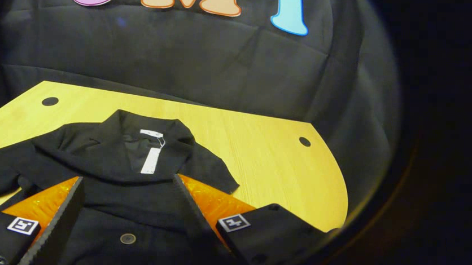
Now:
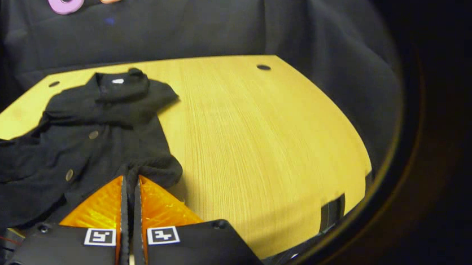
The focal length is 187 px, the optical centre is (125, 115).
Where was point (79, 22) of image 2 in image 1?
[101, 21]
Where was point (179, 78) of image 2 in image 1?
[227, 143]
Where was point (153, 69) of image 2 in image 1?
[191, 118]
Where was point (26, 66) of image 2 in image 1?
[18, 57]
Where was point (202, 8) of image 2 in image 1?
[262, 50]
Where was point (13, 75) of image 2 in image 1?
[0, 63]
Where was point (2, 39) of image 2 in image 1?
[0, 18]
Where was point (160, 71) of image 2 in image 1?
[201, 125]
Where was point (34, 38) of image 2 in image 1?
[37, 26]
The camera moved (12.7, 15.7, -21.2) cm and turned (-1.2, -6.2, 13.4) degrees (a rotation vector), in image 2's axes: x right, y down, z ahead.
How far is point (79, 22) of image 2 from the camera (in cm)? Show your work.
Match in image 1: (101, 21)
Lens distortion: too large to triangulate
Depth ≈ 87.4 cm
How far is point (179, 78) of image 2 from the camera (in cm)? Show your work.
Match in image 1: (227, 143)
Lens distortion: too large to triangulate
Depth ≈ 59.8 cm
